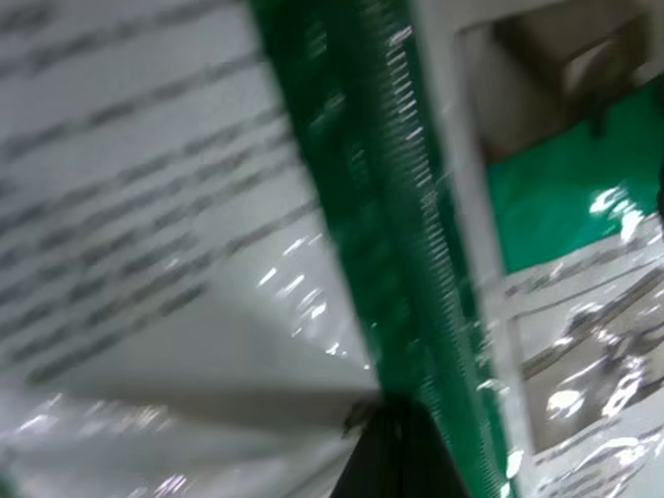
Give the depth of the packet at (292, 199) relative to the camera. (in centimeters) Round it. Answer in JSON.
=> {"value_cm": 8}
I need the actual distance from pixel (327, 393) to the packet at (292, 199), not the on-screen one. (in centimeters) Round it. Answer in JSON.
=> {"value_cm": 4}
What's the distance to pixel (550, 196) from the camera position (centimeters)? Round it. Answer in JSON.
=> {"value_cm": 10}
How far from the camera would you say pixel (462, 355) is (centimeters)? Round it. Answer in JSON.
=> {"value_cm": 10}
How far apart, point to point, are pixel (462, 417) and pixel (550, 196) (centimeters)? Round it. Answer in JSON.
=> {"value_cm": 5}
